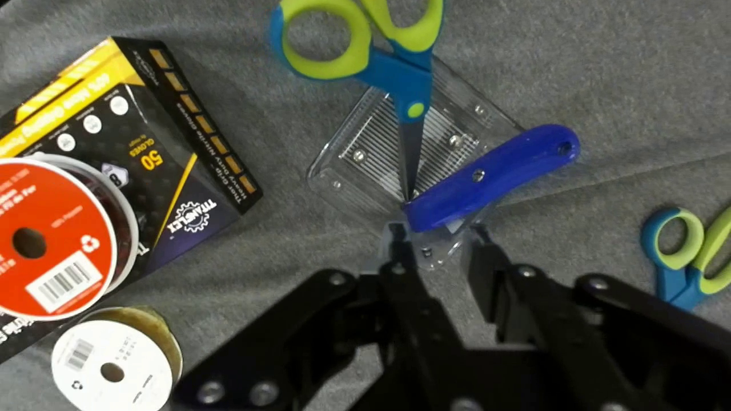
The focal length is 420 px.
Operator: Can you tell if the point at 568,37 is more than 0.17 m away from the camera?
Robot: yes
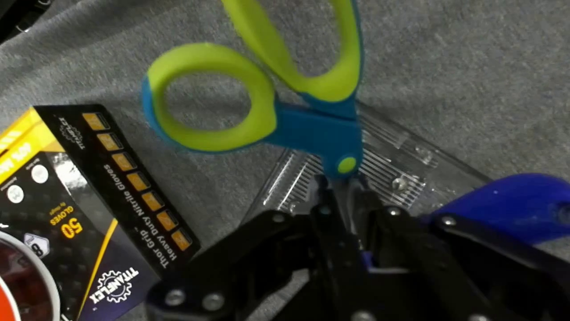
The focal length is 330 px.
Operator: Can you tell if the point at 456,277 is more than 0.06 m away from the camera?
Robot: yes
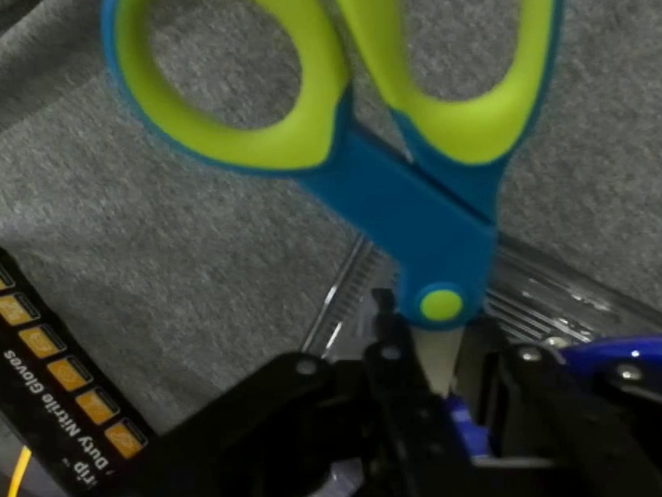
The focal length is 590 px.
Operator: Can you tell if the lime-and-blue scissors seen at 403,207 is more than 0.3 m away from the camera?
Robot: no
